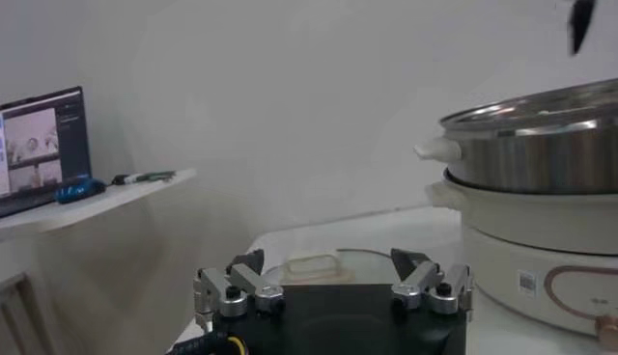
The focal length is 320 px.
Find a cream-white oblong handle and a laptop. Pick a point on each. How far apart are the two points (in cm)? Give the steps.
Cream-white oblong handle: at (440, 150), depth ≈ 37.2 cm
Laptop: at (43, 137), depth ≈ 75.3 cm
Difference in the image plane ≈ 79.8 cm
Depth difference = 75.3 - 37.2 = 38.1 cm
Distance = √(difference in the image plane² + depth difference²) = √(79.8² + 38.1²) = 88.4 cm
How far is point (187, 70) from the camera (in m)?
0.779
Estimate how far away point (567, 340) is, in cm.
30.6
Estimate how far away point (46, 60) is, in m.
0.821
